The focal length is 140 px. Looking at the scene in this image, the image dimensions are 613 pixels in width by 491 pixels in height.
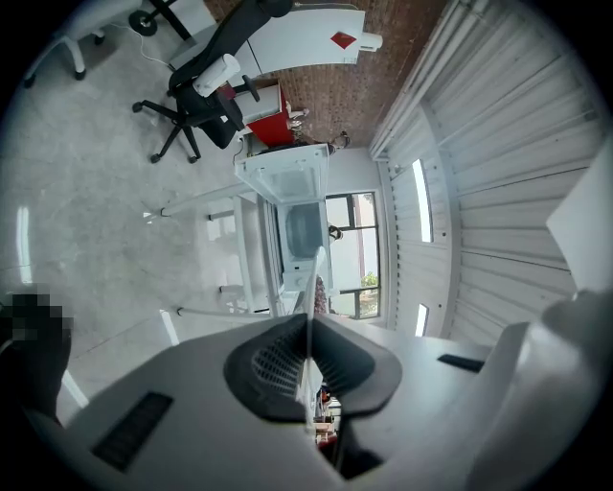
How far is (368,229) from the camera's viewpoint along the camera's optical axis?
10.978ft

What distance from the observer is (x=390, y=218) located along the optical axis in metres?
3.01

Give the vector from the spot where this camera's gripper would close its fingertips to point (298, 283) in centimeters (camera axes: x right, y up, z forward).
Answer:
(-5.1, -12.5, 52.2)

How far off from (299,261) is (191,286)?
857mm

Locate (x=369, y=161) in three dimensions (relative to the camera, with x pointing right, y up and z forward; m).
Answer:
(1.480, 1.987, 3.057)

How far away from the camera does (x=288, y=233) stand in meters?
0.66

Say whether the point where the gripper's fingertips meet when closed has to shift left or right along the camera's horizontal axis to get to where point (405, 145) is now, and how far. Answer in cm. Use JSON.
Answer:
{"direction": "right", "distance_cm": 181.6}

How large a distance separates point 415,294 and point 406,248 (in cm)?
95.0

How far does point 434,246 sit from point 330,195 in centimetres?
236.7

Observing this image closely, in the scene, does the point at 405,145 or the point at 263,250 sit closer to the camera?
the point at 263,250

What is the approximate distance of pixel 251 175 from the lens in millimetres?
331

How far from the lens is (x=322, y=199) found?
598 mm

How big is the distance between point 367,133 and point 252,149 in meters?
2.33

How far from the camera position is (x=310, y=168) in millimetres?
338

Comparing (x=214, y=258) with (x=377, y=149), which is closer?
(x=214, y=258)

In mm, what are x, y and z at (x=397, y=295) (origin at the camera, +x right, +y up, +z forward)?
(2157, -1266, 3059)

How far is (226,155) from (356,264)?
3324 millimetres

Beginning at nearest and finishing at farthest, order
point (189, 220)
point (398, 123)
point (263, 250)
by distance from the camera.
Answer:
point (263, 250) → point (189, 220) → point (398, 123)

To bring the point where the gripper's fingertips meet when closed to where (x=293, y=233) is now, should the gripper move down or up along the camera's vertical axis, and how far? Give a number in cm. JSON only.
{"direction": "up", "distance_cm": 10.1}

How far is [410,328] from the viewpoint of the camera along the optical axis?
7.957 ft

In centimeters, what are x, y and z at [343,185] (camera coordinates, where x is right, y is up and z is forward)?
(82.3, 135.4, 316.8)

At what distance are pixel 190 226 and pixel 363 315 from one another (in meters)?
4.03

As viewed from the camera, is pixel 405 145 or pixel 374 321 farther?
pixel 374 321

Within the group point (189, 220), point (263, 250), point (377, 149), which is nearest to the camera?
point (263, 250)

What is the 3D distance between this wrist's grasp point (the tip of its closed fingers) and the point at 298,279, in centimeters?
53.4

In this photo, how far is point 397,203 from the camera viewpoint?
9.258 ft

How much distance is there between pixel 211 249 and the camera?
1.10 meters
